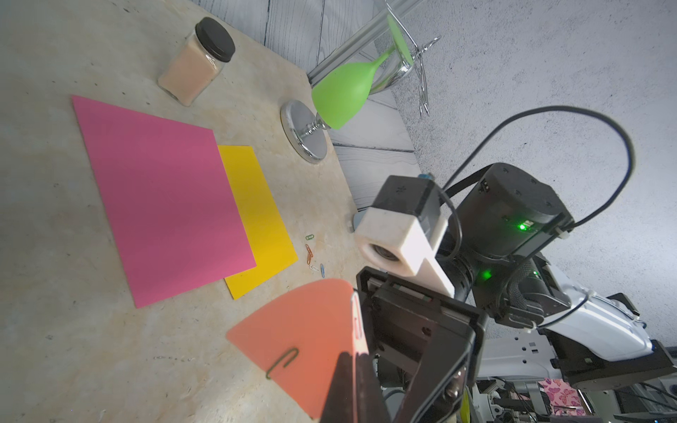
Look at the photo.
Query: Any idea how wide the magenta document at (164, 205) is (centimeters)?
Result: 14.7
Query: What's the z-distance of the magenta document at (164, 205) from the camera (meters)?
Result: 0.272
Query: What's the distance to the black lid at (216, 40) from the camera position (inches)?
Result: 11.1
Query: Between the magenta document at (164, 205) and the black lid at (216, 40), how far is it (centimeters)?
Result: 19.3
